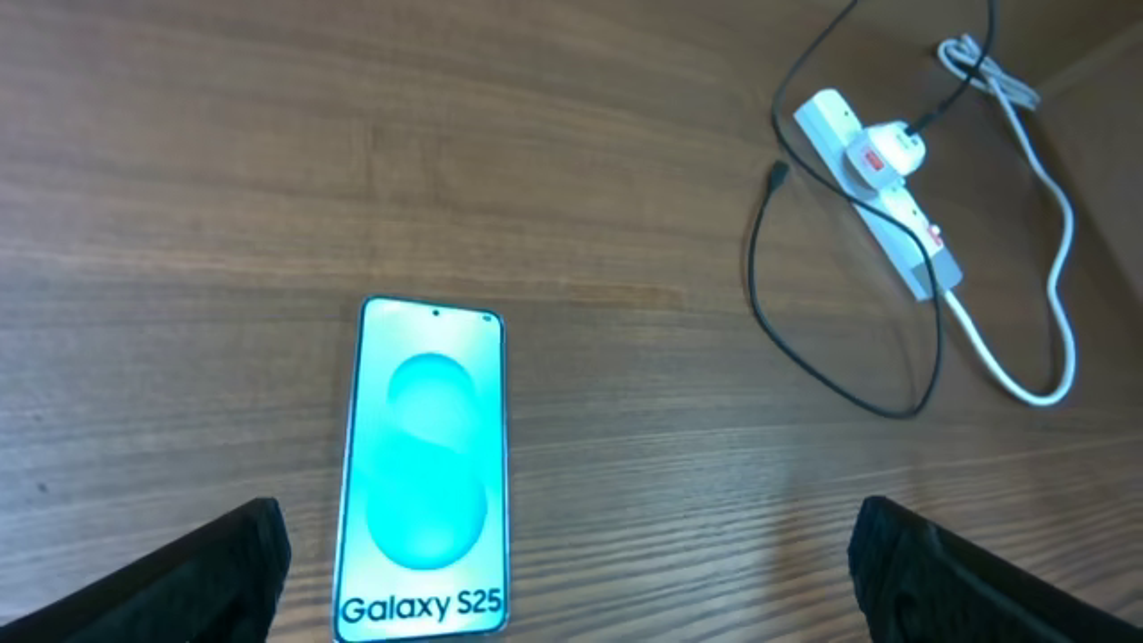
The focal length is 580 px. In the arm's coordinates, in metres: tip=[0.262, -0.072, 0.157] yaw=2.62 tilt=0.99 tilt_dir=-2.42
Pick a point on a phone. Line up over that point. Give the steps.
Phone: at (422, 524)
Spot straight below the gripper: (389, 571)
Gap right in the picture ~ 0.011 m
Gap up in the picture ~ 0.018 m
Picture right, in the arm's axes = (cos(yaw), sin(yaw)) = (cos(2.62), sin(2.62)) = (-0.867, 0.498)
Picture up, in the arm's axes = (-sin(yaw), cos(yaw)) = (-0.498, -0.867)
Move = gap right * picture right + gap up * picture up = 0.011 * (-0.867, 0.498) + 0.018 * (-0.498, -0.867) = (-0.019, -0.010) m
Goal = tip + move = (0.262, -0.072) + (-0.019, -0.010) = (0.243, -0.082) m
Length of the move = sqrt((-0.019)**2 + (-0.010)**2) = 0.021 m
Lined up before moving (within 0.02 m)? 0.021 >= 0.02, so no
